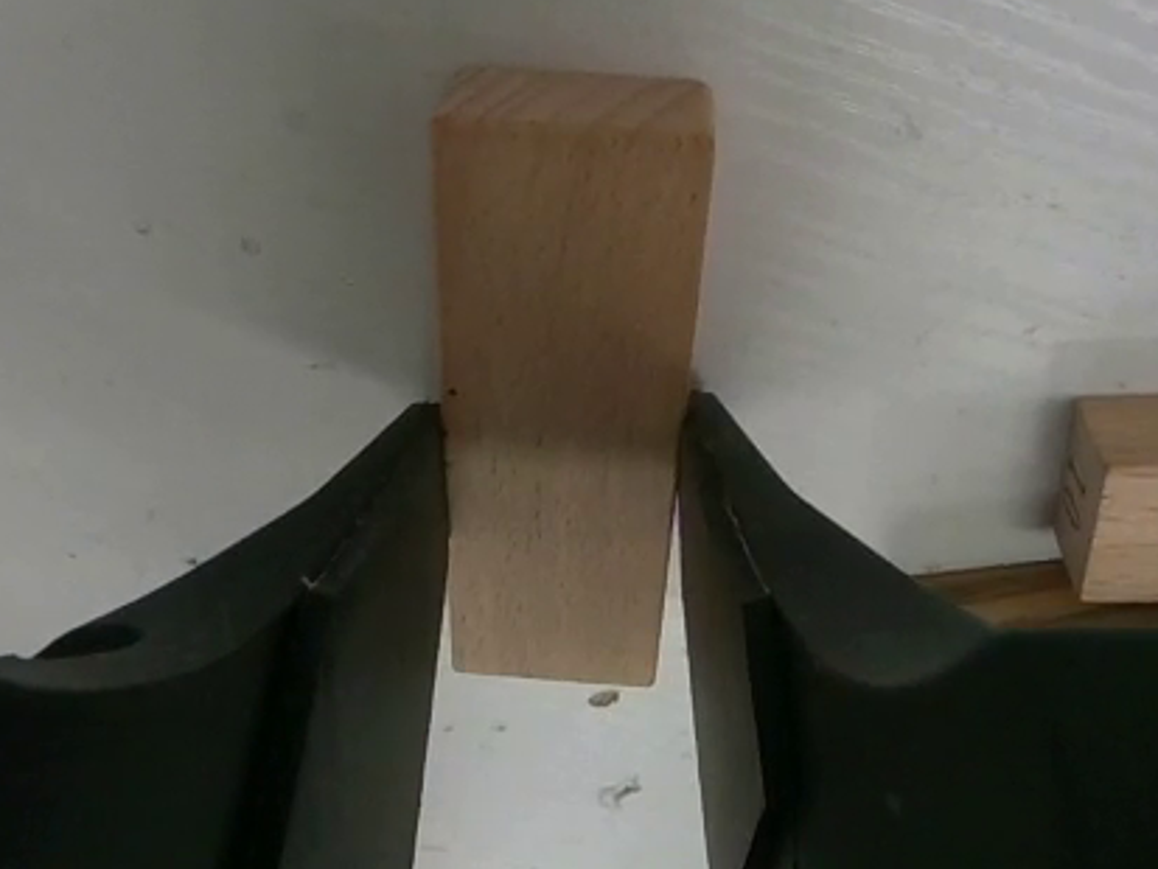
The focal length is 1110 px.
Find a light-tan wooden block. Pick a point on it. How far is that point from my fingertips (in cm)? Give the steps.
Where the fingertips would meet: pixel (567, 420), depth ~ 14.9 cm
Light-tan wooden block: pixel (573, 178), depth ~ 12.0 cm
Ahead = object depth - fingertip depth = 12.0 - 14.9 = -2.9 cm
Right of the fingertips ~ 0.2 cm
Down from the fingertips ~ -3.0 cm
Distance = sqrt(ahead**2 + right**2 + down**2) = sqrt((-2.9)**2 + 0.2**2 + (-3.0)**2) = 4.2 cm
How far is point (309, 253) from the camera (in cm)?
14.1
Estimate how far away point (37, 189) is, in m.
0.138
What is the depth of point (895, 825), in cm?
5.1
